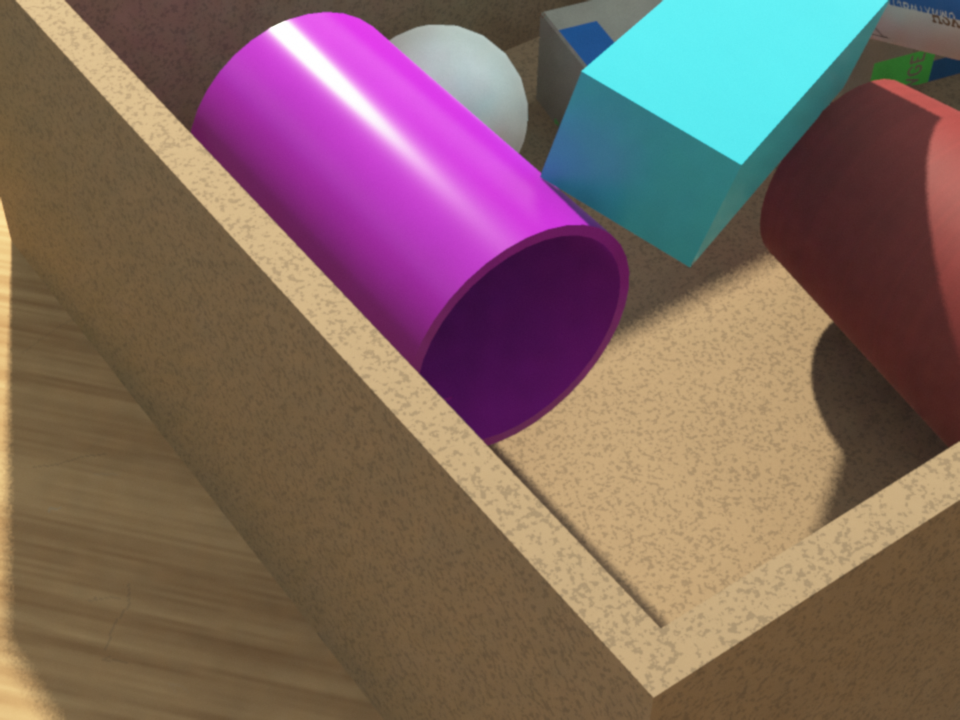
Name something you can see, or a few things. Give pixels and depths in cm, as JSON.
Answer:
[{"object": "block", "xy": [702, 110], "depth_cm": 38.5}]

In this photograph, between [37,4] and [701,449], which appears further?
[701,449]

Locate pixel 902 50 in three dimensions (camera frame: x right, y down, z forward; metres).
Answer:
(0.145, -0.106, 0.570)

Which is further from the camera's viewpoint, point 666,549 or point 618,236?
point 618,236

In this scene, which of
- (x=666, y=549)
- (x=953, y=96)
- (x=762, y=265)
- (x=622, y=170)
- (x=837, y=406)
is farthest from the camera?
(x=953, y=96)

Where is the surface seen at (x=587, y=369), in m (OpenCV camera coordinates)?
(0.028, 0.002, 0.428)

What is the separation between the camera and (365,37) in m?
0.44

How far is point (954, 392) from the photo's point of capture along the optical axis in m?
0.42

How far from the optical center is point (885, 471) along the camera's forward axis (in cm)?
46.2

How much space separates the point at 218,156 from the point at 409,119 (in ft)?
0.18

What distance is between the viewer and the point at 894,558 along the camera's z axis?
302mm

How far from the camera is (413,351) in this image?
14.95 inches

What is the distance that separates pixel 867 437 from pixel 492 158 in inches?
5.75

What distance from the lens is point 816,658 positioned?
12.18 inches

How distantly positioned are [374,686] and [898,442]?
169mm

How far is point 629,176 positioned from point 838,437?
12.3cm

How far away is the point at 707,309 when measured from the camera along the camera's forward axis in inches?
19.92

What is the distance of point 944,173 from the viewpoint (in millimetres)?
431
